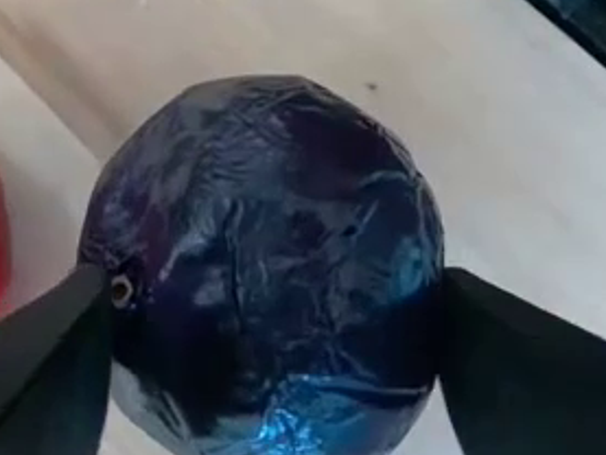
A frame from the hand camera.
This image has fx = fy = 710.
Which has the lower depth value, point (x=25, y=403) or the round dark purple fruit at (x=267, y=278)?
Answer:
Point (x=25, y=403), I think.
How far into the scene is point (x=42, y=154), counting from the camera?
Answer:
Its depth is about 14.7 cm.
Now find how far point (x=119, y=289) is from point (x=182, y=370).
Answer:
They're about 1.5 cm apart.
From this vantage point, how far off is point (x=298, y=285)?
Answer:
9.2 cm or so.
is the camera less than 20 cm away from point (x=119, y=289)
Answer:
yes
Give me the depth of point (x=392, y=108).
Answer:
15.4 cm from the camera.
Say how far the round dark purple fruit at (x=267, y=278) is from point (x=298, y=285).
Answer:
That's roughly 0.4 cm.
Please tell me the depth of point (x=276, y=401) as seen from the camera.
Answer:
Close to 9.2 cm.
